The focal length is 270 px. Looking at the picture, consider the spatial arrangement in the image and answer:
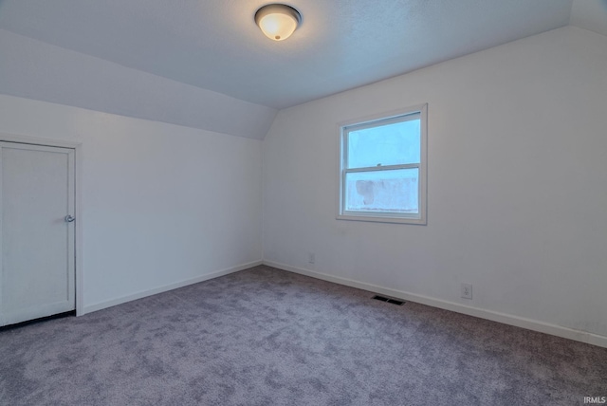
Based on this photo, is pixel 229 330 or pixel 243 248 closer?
pixel 229 330

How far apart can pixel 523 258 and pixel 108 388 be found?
324 cm

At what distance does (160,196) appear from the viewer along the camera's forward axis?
11.0 feet

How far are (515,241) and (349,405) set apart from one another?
6.56 ft

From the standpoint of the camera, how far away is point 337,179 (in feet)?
11.9

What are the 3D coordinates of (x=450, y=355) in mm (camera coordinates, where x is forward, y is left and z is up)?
(1993, -1070, -1111)

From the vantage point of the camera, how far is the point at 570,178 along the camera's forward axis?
7.13 ft

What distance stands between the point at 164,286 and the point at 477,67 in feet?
13.6

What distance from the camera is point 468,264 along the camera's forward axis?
265cm

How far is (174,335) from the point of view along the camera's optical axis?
90.6 inches

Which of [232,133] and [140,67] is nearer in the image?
[140,67]

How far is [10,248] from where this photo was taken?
2434mm

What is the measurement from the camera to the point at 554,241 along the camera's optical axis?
7.36ft

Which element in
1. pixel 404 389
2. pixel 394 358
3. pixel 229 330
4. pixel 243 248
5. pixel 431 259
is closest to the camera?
pixel 404 389

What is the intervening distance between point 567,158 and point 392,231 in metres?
1.61

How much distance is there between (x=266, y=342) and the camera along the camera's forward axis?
86.3 inches

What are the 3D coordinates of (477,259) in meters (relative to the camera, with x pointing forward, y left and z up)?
(2.59, -1.65, -0.54)

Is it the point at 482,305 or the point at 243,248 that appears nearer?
the point at 482,305

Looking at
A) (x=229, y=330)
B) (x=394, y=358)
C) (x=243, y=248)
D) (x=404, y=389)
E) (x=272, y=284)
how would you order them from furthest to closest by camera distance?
1. (x=243, y=248)
2. (x=272, y=284)
3. (x=229, y=330)
4. (x=394, y=358)
5. (x=404, y=389)

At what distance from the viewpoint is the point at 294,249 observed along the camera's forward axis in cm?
414

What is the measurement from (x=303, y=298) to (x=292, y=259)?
109 centimetres

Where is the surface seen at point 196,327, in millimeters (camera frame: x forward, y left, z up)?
(2436, 952, -1112)

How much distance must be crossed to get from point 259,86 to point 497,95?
2464 mm
